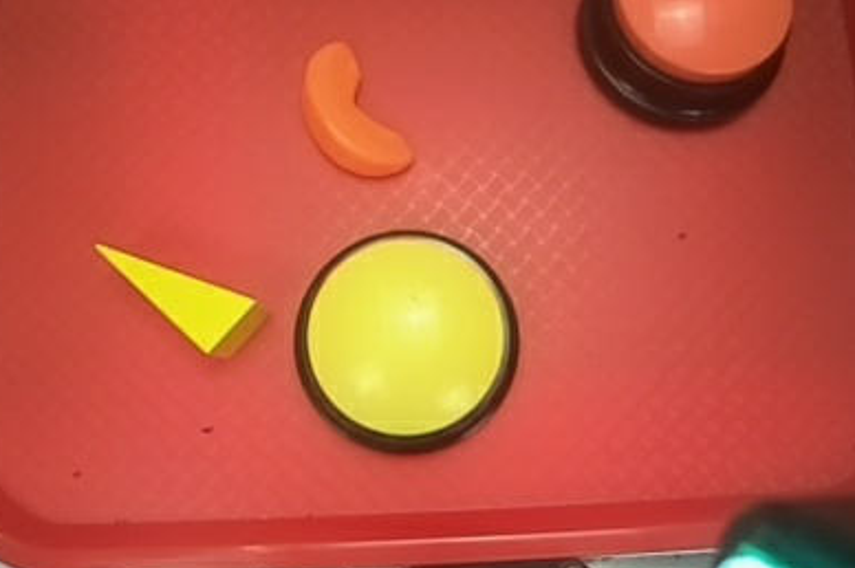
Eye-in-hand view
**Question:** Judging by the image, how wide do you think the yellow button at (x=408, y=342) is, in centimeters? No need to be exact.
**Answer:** about 8 centimeters

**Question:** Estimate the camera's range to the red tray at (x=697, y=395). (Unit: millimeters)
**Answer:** about 293 millimeters

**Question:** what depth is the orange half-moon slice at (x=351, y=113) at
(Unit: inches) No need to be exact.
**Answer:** about 11 inches

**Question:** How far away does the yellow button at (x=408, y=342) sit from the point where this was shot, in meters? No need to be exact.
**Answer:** about 0.26 meters

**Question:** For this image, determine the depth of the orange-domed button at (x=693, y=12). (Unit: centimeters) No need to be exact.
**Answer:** about 27 centimeters

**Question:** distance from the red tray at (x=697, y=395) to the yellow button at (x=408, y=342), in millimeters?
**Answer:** about 122 millimeters

